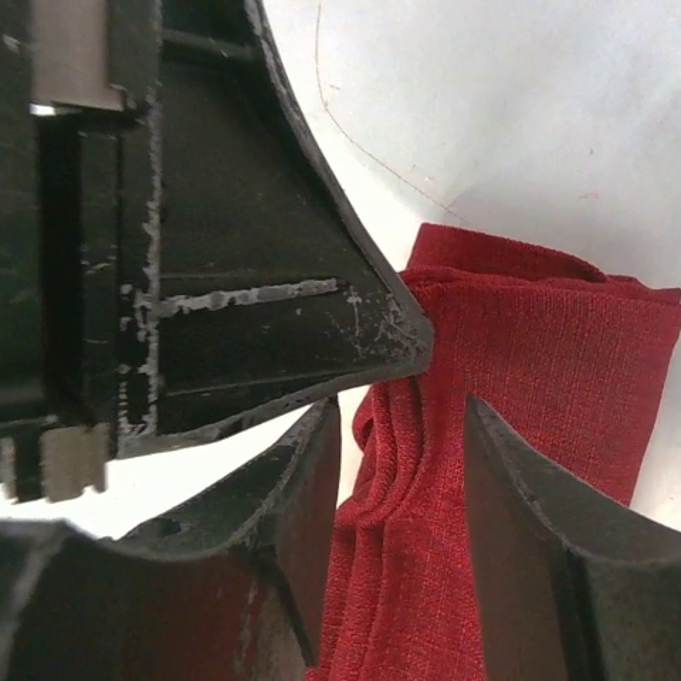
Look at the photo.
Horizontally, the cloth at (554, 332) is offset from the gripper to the right.
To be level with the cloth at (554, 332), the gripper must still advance 2.9 centimeters.
